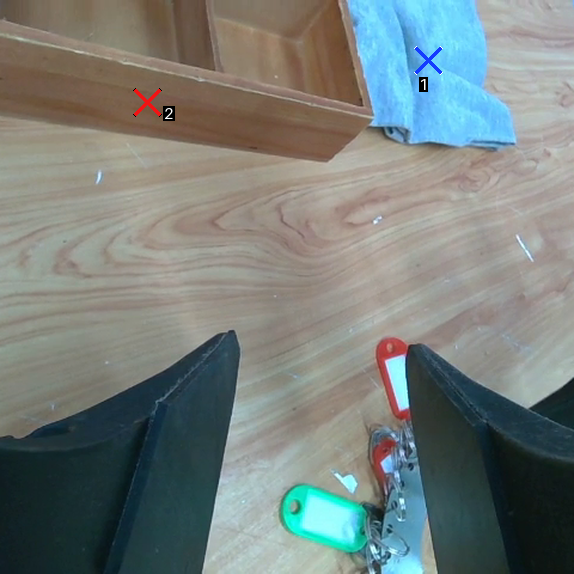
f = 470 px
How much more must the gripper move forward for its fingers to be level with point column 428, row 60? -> 26.5 cm
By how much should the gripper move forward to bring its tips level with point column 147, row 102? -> 11.6 cm
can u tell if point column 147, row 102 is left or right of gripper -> left
